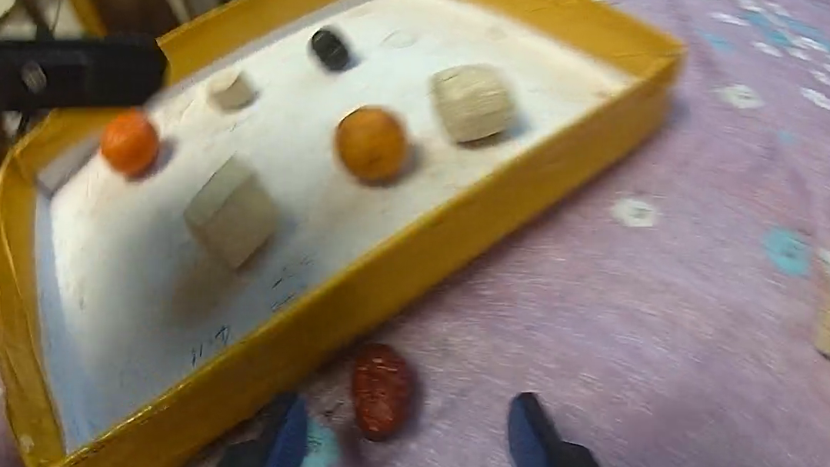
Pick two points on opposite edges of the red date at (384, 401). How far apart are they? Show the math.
True size: about 2.9 cm
Opposite edges: (384, 343), (384, 441)
Size in the image = 441 - 343 = 98 px
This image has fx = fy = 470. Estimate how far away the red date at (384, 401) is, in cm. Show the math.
Distance = focal length * true size / size in the image = 470 * 2.9 / 98 = 13.9 cm
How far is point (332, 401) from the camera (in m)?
0.146
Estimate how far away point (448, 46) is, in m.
0.253
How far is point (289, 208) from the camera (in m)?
0.195
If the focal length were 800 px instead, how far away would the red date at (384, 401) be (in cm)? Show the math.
Distance = focal length * true size / size in the image = 800 * 2.9 / 98 = 23.7 cm
